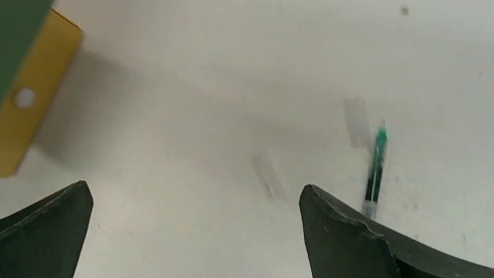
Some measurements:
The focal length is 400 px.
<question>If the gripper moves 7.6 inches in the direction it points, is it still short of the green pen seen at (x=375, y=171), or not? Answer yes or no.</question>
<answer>No.</answer>
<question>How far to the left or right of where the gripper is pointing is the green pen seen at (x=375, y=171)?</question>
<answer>Right: 5.2 inches.</answer>
